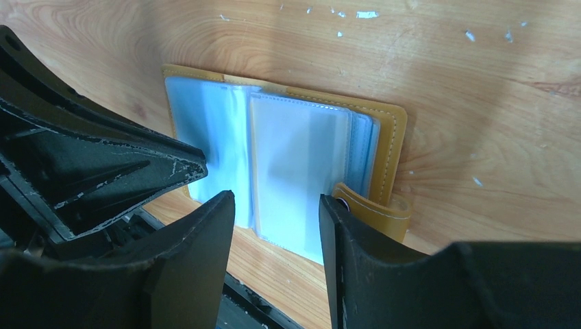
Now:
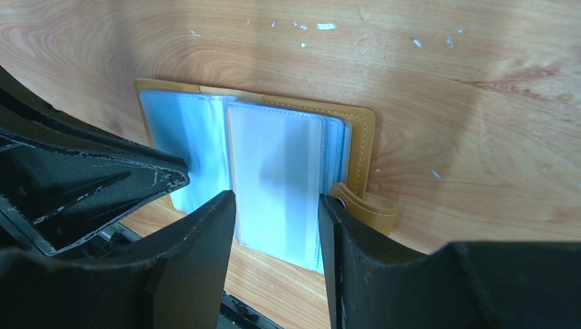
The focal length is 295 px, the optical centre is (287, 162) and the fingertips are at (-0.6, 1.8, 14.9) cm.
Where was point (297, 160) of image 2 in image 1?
[320, 157]
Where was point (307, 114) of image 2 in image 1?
[334, 109]
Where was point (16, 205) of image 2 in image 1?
[38, 189]
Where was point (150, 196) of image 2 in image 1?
[168, 186]
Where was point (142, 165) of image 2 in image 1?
[161, 155]
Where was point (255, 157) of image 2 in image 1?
[277, 151]
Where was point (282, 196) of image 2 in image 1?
[302, 192]
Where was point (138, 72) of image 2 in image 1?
[163, 57]
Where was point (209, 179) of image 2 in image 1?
[228, 171]
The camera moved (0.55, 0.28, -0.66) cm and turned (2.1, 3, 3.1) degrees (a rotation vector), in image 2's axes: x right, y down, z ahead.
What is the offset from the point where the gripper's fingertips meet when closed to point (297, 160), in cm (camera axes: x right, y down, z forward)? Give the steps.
Match in image 1: (320, 157)
Lens distortion: small, but there's too little parallax to triangulate reliably
Depth ≈ 14.8 cm
Right of the camera = (x − centre x) × depth / focal length = (297 − 287) × 14.8 / 295 = 0.5 cm
Down from the camera = (y − centre y) × depth / focal length = (160 − 162) × 14.8 / 295 = -0.1 cm
Offset = (right, down, depth) − fingertips = (0.5, -0.1, 14.8) − (-0.6, 1.8, 14.9) = (1.1, -1.9, -0.1) cm
Between the fingers? maybe
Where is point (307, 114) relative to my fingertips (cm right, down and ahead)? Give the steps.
Match in image 1: (334, 109)
Lens distortion: small
With the camera's turn undone = (334, 109) rotated by (-2.1, -3, -3.1) degrees = (315, 118)
Disparity in x = 315 − 307 = 8 px, too small to triangulate
Depth ≈ 13.6 cm
Right of the camera = (x − centre x) × depth / focal length = (307 − 287) × 13.6 / 295 = 0.9 cm
Down from the camera = (y − centre y) × depth / focal length = (114 − 162) × 13.6 / 295 = -2.2 cm
Offset = (right, down, depth) − fingertips = (0.9, -2.2, 13.6) − (-0.6, 1.8, 14.9) = (1.5, -4.0, -1.3) cm
Between the fingers? no
